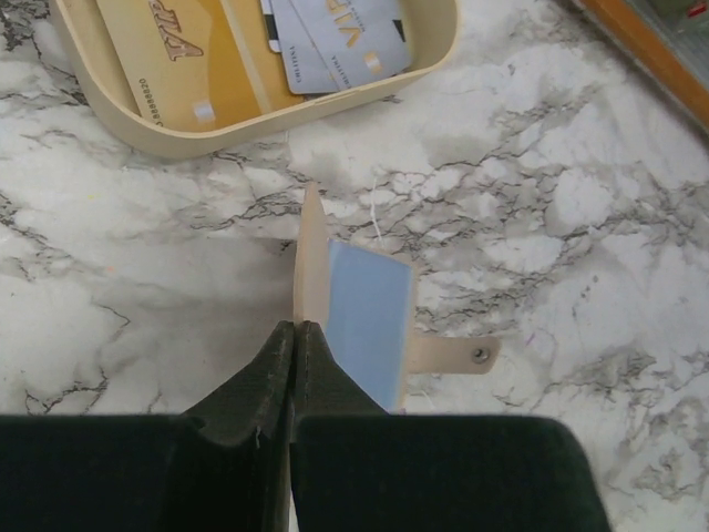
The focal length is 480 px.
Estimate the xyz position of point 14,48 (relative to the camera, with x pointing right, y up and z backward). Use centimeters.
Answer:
(-14.0, 9.0, -18.7)

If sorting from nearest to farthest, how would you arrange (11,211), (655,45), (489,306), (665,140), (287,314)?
(11,211), (287,314), (489,306), (655,45), (665,140)

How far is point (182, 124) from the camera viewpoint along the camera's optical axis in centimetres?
20.9

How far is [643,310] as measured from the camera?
0.403 meters

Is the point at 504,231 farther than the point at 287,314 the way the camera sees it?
Yes

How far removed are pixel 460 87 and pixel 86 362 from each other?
0.873 ft

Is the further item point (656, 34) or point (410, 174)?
point (656, 34)

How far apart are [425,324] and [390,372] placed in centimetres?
4.0

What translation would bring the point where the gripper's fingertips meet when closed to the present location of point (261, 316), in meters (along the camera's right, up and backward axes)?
(-0.029, -0.004, -0.088)

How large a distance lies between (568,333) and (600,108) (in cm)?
18.0

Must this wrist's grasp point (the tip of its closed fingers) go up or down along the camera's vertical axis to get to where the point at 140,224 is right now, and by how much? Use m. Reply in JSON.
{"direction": "up", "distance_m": 0.039}

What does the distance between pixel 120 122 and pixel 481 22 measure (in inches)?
9.90

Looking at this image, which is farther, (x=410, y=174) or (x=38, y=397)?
(x=410, y=174)

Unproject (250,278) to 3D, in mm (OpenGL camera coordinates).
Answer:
(-51, -6, -234)

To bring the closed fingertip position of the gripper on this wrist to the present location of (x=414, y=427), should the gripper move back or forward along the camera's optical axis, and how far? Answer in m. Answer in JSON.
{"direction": "back", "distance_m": 0.114}

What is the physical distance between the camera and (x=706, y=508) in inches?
17.20

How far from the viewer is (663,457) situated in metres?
0.407

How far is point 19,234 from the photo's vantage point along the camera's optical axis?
185 millimetres

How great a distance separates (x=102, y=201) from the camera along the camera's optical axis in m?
0.201

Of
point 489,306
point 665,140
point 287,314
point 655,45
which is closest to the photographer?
point 287,314

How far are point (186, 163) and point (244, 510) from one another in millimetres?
195

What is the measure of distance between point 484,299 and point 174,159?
8.08 inches

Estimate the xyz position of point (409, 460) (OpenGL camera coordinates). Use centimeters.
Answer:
(0.4, -1.3, -3.2)

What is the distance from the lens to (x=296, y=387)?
94 mm

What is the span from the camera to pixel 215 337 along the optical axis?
0.224m

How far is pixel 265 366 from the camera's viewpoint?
0.334 ft

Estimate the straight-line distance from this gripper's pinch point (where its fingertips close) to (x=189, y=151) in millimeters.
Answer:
100
